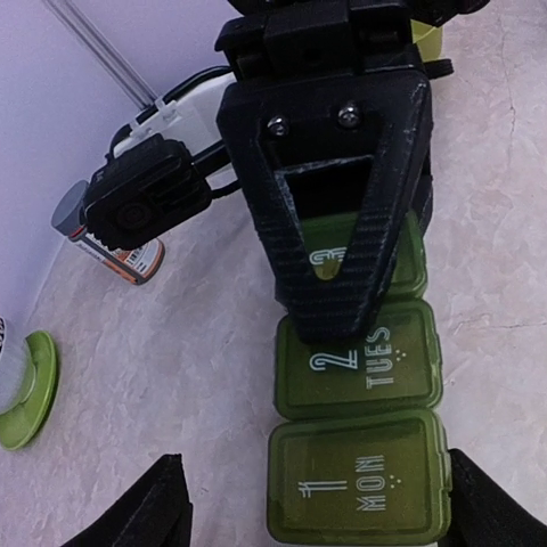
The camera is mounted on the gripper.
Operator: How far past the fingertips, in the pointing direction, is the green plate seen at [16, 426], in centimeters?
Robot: 18.4 cm
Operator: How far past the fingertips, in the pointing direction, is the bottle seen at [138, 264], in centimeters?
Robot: 26.5 cm
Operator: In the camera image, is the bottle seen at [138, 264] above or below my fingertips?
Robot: Above
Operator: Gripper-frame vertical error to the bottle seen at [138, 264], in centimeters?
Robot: Down 6.3 cm
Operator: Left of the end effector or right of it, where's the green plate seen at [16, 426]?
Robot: Left
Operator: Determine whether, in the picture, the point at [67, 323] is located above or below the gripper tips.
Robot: Above
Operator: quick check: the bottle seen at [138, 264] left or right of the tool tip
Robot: Left
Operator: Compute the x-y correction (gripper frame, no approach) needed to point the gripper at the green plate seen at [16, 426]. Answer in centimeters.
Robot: Left 33.4 cm and down 22.9 cm
